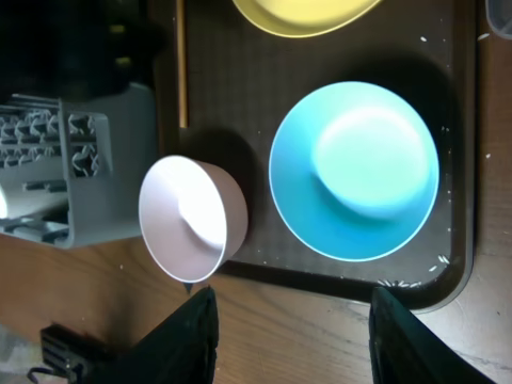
Question: Do I correct left or right to get aligned with the black tray @ x=255, y=69?
Answer: That's left.

Question: Looking at this frame, how far are the fingertips from the light blue bowl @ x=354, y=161?
Answer: I estimate 190 millimeters.

Question: As seen by the hand camera, should the hand move up or down to line up on the black tray @ x=255, y=69?
Answer: Up, in the camera frame.

Question: Forward distance along the gripper's axis, fingertips to the black tray @ x=255, y=69?
Answer: 259 millimeters forward.

